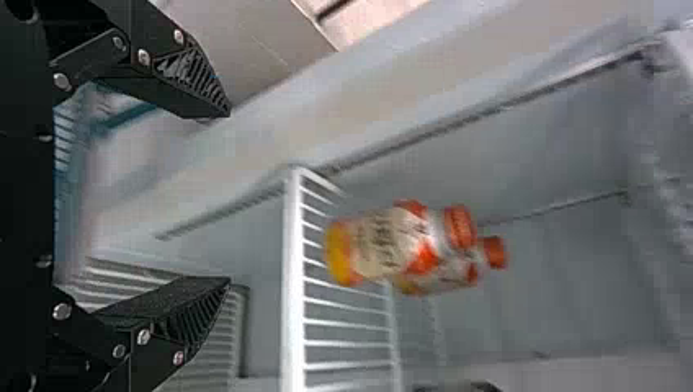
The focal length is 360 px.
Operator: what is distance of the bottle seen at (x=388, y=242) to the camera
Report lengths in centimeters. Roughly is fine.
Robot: 29
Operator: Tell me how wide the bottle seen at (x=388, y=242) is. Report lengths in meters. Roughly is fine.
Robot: 0.06
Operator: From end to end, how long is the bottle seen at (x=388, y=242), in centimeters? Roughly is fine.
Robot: 13
